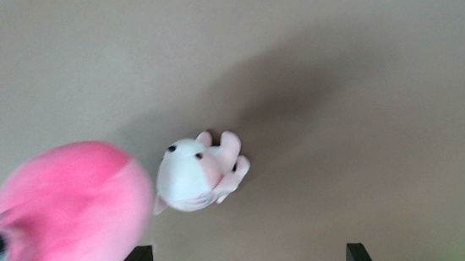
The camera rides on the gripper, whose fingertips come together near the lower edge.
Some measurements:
Checking alignment with the small pale-pink-and-white plush: does the arm go left or right?

Left

you're the gripper. is the pink toy less than 100 mm from your fingertips? Yes or no?

No

In the approach direction, what's the distance between the fingertips and the small pale-pink-and-white plush (millimetres)? A rough figure will do.

About 333 mm

